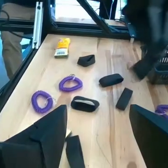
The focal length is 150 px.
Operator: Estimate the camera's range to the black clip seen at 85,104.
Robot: 30.7 centimeters
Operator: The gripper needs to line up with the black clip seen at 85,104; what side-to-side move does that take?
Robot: 1.4 centimeters to the left
